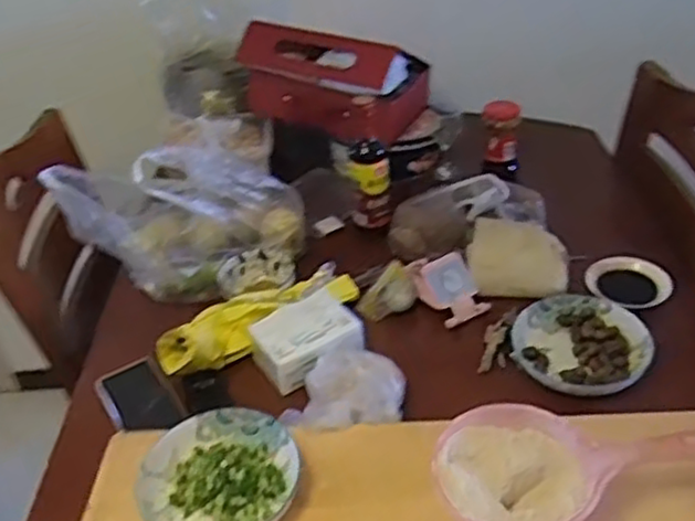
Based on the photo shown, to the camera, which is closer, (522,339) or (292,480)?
(292,480)

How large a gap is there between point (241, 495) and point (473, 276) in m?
0.50

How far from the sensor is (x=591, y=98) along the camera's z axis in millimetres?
1381

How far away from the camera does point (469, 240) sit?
3.736ft

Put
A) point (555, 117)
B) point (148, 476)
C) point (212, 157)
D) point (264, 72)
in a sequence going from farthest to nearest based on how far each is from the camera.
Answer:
point (555, 117), point (264, 72), point (212, 157), point (148, 476)

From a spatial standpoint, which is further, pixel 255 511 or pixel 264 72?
pixel 264 72

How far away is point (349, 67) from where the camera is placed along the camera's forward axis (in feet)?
4.17

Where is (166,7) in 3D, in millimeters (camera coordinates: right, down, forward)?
(-352, -492, 1461)

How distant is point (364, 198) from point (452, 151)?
0.826ft

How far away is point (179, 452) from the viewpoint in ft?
2.80

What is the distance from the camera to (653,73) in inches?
49.99

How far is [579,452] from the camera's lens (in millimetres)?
747

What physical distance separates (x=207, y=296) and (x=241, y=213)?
137mm

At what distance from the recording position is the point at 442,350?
3.392 ft

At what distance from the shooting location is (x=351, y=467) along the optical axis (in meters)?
0.84

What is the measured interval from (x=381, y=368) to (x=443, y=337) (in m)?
0.17

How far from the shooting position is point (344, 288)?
1060mm

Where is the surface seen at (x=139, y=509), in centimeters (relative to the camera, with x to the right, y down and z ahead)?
(-21.9, 26.3, 79.4)

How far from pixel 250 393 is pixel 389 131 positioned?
55.1cm

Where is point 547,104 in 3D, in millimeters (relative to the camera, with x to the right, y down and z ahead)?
(390, -305, 1467)

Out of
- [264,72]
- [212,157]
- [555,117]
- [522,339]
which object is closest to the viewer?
[522,339]

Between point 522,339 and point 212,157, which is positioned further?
point 212,157

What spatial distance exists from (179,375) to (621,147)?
879 millimetres
